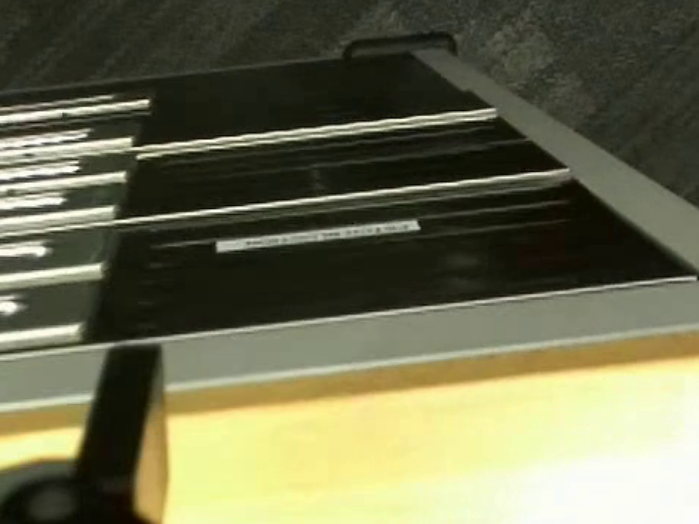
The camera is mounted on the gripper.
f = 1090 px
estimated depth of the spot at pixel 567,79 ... 1.30 meters
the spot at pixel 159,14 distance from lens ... 1.18 meters
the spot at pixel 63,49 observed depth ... 1.17 meters
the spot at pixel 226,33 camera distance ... 1.19 meters
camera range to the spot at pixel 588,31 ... 1.29 meters
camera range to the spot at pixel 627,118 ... 1.33 meters
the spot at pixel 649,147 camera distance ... 1.34 meters
